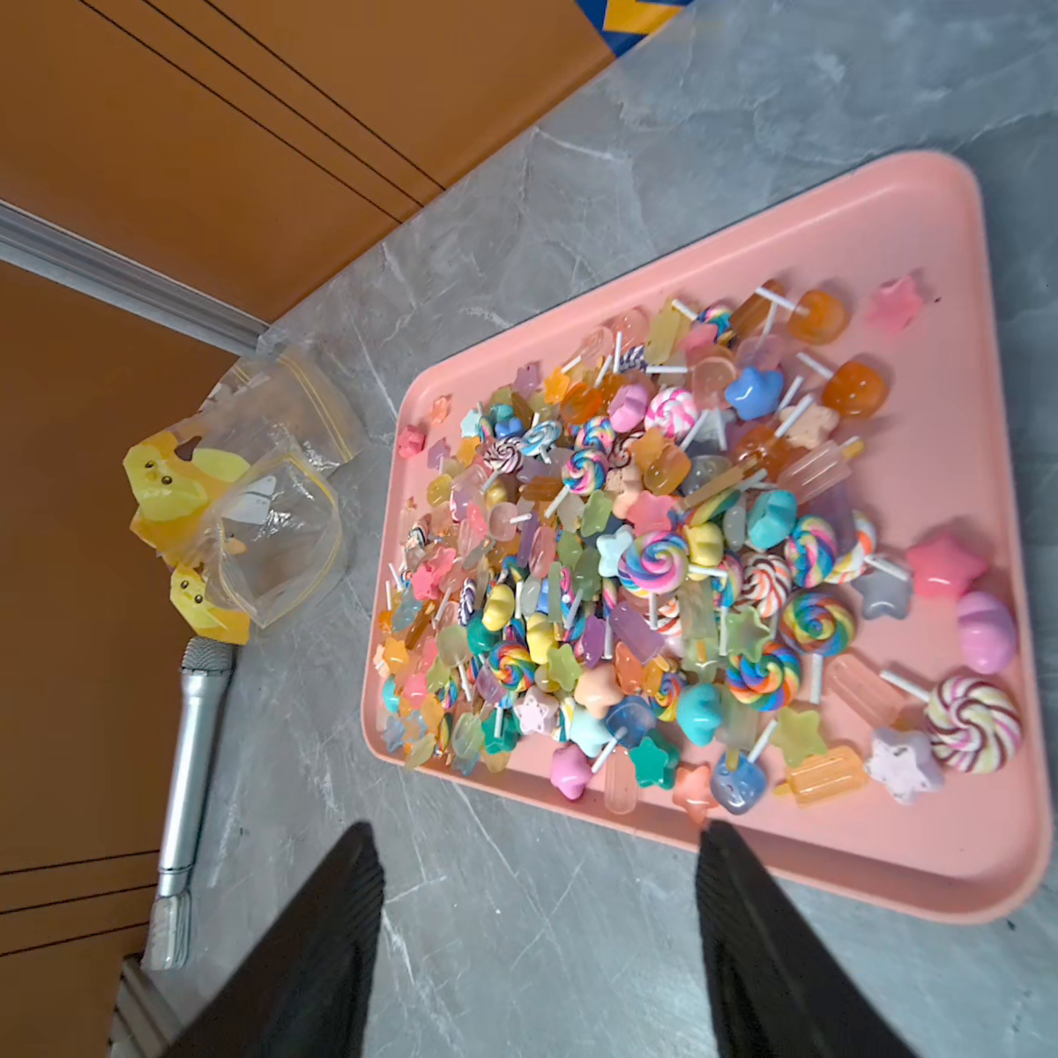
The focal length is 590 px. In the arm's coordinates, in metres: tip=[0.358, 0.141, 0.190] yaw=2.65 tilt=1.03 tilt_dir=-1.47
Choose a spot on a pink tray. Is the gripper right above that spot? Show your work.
Pink tray: at (953, 857)
Where the gripper would land: (866, 788)
Error right in the image: about 0.023 m
Error up in the image: about -0.018 m
Image right, in the arm's axes = (cos(yaw), sin(yaw)) = (cos(2.65), sin(2.65)) = (-0.882, 0.472)
Image up, in the arm's axes = (-sin(yaw), cos(yaw)) = (-0.472, -0.882)
Move = error right * image right + error up * image up = 0.023 * (-0.882, 0.472) + (-0.018) * (-0.472, -0.882) = (-0.012, 0.027) m
Goal = tip + move = (0.358, 0.141) + (-0.012, 0.027) = (0.346, 0.168) m
Distance to move = sqrt((-0.012)^2 + 0.027^2) = 0.030 m
Lined up (within 0.02 m)? 0.030 >= 0.02, so no
